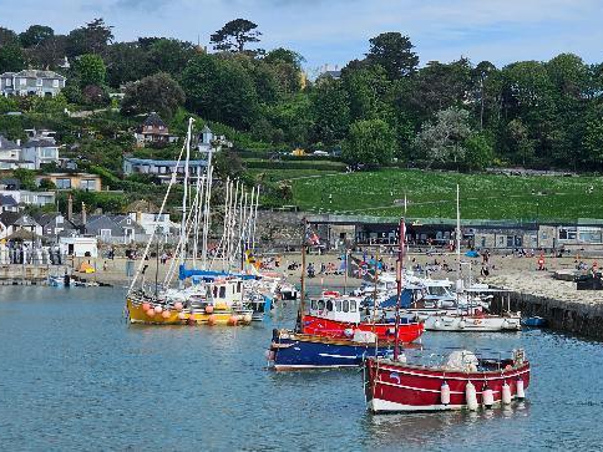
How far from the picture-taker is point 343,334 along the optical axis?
57104mm

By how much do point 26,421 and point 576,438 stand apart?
18.4 meters

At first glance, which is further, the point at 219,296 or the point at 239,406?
the point at 219,296

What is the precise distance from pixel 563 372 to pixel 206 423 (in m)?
18.0

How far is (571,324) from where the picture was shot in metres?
72.8

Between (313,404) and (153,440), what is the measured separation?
7.24 metres

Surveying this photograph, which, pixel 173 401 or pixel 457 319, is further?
pixel 457 319

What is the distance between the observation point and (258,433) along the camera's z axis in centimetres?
4465

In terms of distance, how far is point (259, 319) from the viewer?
7605cm

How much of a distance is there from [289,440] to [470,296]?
3424 centimetres

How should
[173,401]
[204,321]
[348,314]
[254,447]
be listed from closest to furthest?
[254,447], [173,401], [348,314], [204,321]

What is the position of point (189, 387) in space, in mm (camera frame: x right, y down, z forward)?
(-4361, 6336, 53581)

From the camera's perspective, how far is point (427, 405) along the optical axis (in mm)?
45498

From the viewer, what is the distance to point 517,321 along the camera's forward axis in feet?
236

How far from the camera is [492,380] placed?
4690 centimetres

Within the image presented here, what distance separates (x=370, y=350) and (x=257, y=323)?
21.9m

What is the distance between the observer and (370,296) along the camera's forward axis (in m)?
73.1

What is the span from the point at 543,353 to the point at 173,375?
18073mm

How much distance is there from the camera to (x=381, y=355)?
174 feet

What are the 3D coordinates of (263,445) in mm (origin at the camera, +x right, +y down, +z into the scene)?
(-1194, 6894, 43026)

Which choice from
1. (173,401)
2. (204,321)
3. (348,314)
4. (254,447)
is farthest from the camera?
(204,321)

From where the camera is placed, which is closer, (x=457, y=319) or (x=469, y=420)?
(x=469, y=420)

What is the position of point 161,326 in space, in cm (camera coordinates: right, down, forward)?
(-743, 535, 7270)
